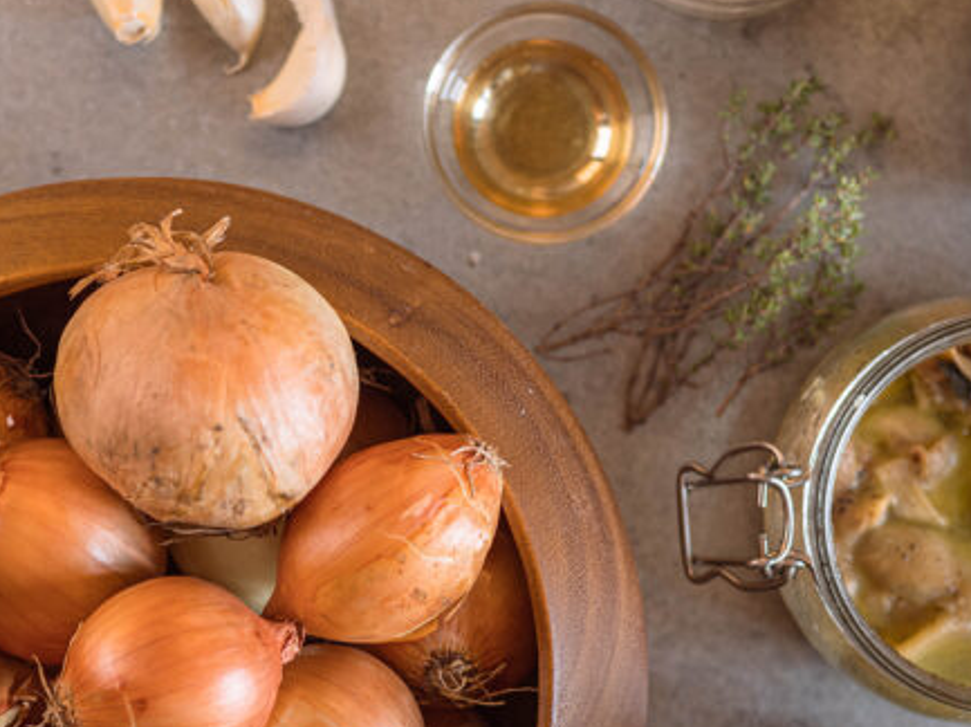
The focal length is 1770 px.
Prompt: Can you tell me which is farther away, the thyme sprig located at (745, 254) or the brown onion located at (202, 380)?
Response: It's the thyme sprig.

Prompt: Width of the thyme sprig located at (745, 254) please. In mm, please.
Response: It measures about 58 mm.

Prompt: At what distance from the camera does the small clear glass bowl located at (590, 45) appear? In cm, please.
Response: Its depth is about 57 cm.

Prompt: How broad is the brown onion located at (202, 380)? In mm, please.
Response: I'd say 67 mm.

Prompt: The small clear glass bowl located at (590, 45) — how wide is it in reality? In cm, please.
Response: Around 8 cm, I'd say.

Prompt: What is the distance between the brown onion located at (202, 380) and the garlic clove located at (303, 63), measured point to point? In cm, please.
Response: 20 cm or so.

